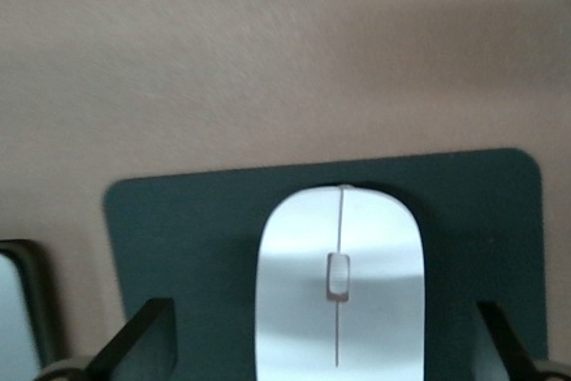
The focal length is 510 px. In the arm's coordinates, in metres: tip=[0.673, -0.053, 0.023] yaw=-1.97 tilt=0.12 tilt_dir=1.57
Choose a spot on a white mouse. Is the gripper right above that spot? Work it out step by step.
White mouse: pixel (341, 315)
Going straight down, the gripper lands at: (324, 325)
Offset right in the picture ≈ 0.006 m
Offset up in the picture ≈ 0.004 m
Picture right, in the arm's axes = (cos(yaw), sin(yaw)) = (cos(-1.97), sin(-1.97)) = (-0.389, -0.921)
Picture up, in the arm's axes = (-sin(yaw), cos(yaw)) = (0.921, -0.389)
Move = offset right × picture right + offset up × picture up = 0.006 × (-0.389, -0.921) + 0.004 × (0.921, -0.389) = (0.001, -0.007) m
New position = tip + move = (0.673, -0.053) + (0.001, -0.007) = (0.674, -0.060) m
Distance to move = √(0.001² + (-0.007)²) = 0.007 m
Lined up (within 0.02 m)? 0.007 < 0.02, so yes
